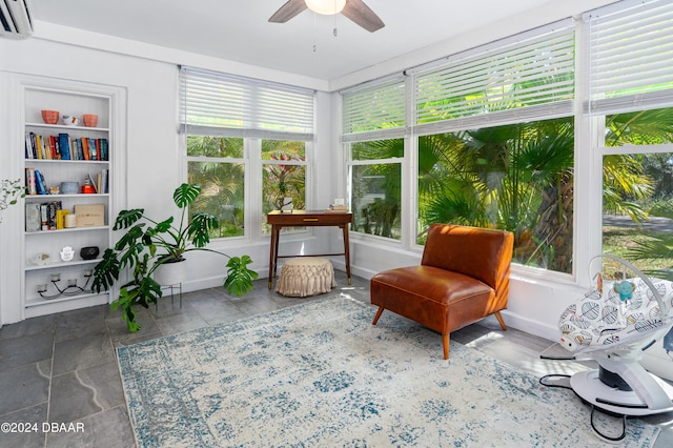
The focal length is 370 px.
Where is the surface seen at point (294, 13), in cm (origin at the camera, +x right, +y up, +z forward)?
(-27, 138, 242)

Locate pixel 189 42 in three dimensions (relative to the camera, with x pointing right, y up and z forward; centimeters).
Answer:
(-145, 179, 365)

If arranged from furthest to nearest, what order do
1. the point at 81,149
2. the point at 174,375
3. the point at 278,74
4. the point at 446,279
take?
the point at 278,74
the point at 81,149
the point at 446,279
the point at 174,375

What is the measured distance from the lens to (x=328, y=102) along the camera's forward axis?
204 inches

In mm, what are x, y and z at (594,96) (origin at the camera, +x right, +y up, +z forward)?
(1832, 907, 2625)

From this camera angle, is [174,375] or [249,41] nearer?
[174,375]

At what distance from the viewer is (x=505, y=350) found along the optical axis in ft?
8.78

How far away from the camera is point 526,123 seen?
3.11 m

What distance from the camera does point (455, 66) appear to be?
357 centimetres

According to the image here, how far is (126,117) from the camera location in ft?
12.0

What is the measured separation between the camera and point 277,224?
13.7ft

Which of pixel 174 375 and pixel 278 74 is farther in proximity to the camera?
pixel 278 74

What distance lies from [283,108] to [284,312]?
2654 millimetres

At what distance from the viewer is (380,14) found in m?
3.04

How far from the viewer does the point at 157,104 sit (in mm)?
3824

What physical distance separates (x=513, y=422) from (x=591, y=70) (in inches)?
94.5

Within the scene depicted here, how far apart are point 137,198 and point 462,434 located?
3517 mm

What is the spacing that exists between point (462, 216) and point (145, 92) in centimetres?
343

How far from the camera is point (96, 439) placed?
5.74 feet

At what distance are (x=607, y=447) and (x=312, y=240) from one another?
151 inches

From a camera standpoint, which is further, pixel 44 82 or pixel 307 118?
pixel 307 118

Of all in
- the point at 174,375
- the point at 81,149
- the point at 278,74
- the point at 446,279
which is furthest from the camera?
the point at 278,74

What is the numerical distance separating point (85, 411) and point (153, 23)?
303 centimetres
